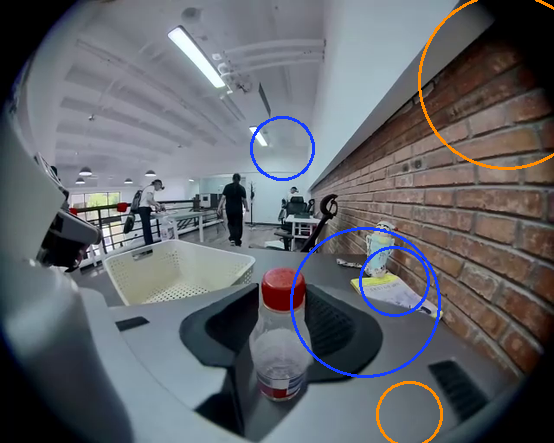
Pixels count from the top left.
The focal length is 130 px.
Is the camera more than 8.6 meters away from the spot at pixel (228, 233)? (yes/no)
No.
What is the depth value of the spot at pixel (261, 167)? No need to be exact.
5.0 meters.
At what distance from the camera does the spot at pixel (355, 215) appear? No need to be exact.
0.9 meters.
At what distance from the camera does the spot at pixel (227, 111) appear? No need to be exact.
2.8 meters.
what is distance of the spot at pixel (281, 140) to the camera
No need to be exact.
4.3 meters.
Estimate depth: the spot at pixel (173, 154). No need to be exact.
4.2 meters.
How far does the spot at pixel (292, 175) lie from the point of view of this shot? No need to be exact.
4.9 meters.
